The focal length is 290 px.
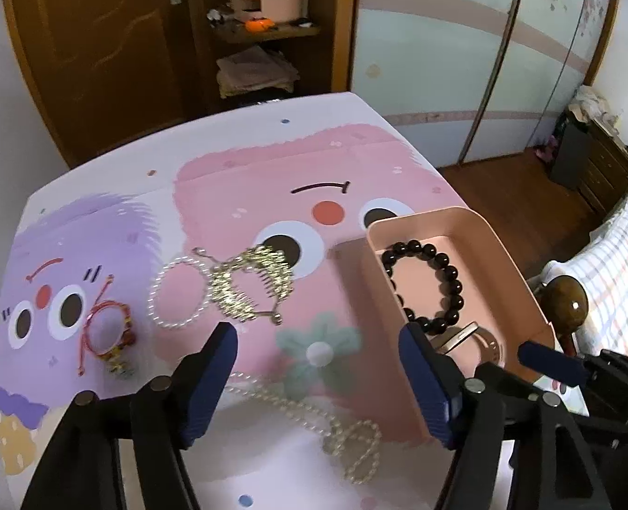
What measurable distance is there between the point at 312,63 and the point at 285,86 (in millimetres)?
198

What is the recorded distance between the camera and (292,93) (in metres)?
1.021

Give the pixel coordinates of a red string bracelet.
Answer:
[107,330]

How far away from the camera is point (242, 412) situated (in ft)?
0.622

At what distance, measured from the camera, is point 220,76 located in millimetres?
978

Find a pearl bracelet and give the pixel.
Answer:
[176, 293]

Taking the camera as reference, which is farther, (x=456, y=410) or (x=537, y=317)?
(x=537, y=317)

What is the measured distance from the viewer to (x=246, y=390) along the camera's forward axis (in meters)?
0.200

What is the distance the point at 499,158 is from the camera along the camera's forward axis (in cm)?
150.7

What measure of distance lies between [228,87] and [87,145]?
868 millimetres

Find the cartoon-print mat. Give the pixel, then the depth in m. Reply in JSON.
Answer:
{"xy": [270, 181], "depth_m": 0.328}

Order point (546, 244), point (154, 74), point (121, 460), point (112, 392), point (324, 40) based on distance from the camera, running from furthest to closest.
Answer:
point (546, 244) → point (154, 74) → point (324, 40) → point (112, 392) → point (121, 460)

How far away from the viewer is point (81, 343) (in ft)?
0.676

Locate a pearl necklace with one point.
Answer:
[334, 428]

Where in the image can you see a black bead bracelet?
(423, 285)

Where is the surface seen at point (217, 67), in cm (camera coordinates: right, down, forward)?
(-45.1, -88.0, 107.8)

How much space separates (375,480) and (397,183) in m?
0.311

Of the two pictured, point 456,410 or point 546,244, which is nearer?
point 456,410

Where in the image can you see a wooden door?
(98, 33)

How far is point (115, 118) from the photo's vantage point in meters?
1.034

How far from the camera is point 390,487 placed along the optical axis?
0.155 m

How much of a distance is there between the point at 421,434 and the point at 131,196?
16.24 inches

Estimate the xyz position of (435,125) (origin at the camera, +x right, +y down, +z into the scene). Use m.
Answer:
(0.534, -0.569, 1.090)
